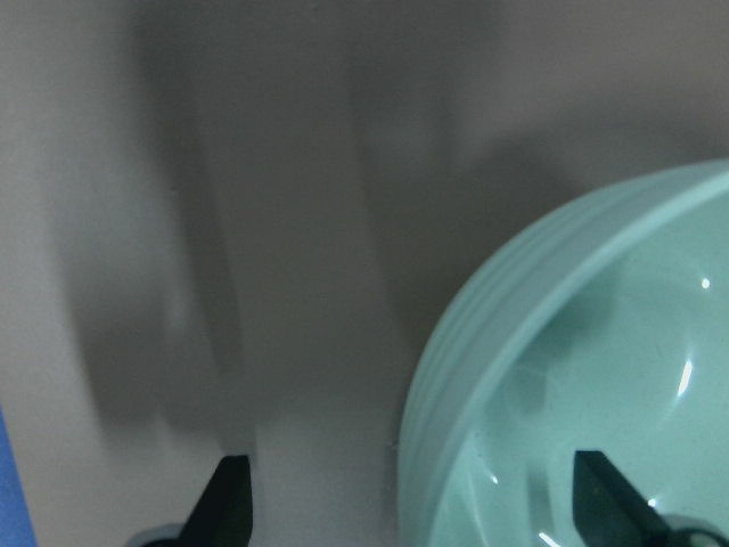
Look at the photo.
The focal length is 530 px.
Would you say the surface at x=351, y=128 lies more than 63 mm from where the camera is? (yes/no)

Yes

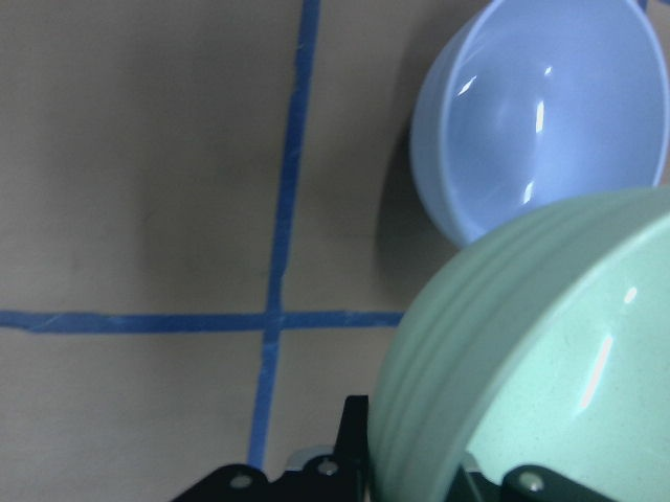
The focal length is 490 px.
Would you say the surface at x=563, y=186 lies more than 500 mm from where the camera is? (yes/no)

No

